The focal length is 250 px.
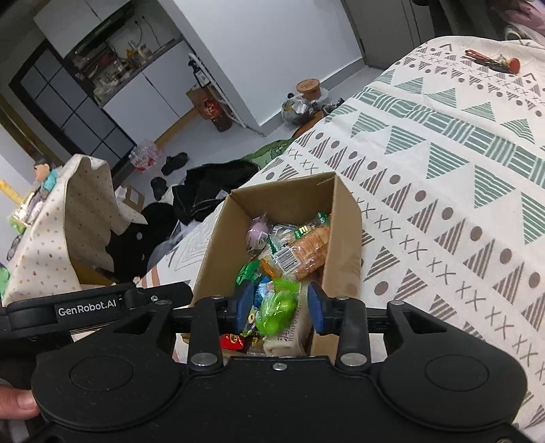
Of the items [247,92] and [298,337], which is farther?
[247,92]

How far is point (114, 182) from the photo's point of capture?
2426mm

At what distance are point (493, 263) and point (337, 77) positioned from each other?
157.3 centimetres

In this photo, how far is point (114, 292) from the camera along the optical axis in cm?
11.5

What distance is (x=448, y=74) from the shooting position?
0.388 meters

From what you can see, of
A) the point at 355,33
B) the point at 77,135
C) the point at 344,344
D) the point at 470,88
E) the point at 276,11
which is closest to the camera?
the point at 344,344

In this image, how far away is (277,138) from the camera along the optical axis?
53.67 inches

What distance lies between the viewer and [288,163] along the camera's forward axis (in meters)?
0.445

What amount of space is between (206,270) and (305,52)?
144.2 cm

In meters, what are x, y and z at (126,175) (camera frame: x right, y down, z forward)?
(-1.595, -0.508, 2.275)

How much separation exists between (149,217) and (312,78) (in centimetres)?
117.8

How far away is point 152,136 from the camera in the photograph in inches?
84.40

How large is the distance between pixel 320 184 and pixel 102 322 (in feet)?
0.827

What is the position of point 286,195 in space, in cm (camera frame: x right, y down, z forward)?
(0.8, -3.6, 31.4)

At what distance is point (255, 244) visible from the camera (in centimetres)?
33.9

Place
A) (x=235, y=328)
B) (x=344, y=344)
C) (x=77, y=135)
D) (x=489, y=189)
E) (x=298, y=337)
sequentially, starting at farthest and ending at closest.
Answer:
1. (x=77, y=135)
2. (x=489, y=189)
3. (x=298, y=337)
4. (x=235, y=328)
5. (x=344, y=344)

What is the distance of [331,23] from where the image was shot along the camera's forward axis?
3.874ft

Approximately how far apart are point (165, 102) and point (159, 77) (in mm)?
258

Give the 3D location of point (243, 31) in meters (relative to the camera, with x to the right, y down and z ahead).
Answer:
(-0.188, -0.982, 1.019)

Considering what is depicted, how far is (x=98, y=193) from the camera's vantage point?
2.256 feet

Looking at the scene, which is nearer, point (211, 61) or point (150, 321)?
point (150, 321)

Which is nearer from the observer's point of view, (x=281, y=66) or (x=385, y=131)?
(x=385, y=131)

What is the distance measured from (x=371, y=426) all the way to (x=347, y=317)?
0.047 meters
